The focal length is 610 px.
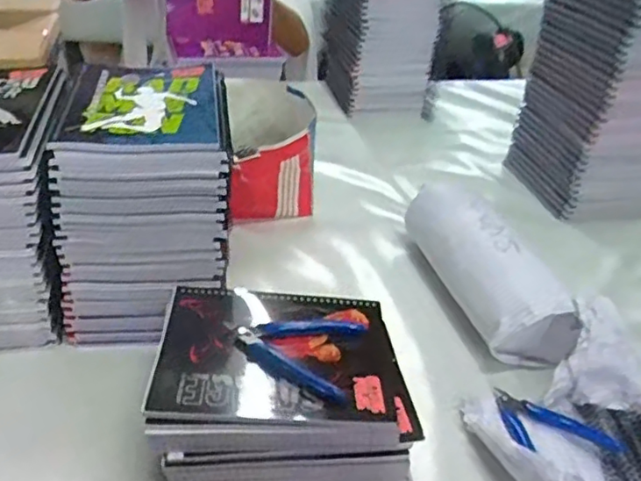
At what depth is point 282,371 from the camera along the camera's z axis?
50.5 centimetres

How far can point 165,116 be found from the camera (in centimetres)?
57.3

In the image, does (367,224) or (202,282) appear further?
(367,224)

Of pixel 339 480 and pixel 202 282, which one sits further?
pixel 202 282

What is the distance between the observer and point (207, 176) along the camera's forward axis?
542 mm

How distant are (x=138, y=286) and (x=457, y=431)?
339 mm

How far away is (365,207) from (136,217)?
0.378 m

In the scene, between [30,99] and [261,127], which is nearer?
[30,99]

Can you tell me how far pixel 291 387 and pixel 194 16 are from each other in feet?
2.627

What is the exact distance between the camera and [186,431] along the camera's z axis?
1.527 ft

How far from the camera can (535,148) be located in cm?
94.4

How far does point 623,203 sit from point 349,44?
21.81 inches

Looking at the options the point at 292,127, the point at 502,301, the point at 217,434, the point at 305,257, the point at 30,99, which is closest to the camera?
the point at 217,434

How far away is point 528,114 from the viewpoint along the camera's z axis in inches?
37.46

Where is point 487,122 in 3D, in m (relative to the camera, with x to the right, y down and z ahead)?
(0.326, -0.231, 1.204)

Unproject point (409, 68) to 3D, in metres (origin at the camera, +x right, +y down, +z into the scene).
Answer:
(0.167, -0.321, 1.141)

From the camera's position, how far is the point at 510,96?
118.2cm

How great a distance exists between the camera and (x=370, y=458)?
1.635ft

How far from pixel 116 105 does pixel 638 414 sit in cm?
58.4

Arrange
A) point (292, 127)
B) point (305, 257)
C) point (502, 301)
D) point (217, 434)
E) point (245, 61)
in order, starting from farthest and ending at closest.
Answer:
point (245, 61) → point (292, 127) → point (305, 257) → point (502, 301) → point (217, 434)

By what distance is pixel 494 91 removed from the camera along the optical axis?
124.3 cm

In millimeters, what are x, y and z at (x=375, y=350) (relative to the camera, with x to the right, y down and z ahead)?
(49, 98, 545)

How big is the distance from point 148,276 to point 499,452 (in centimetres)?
36.2
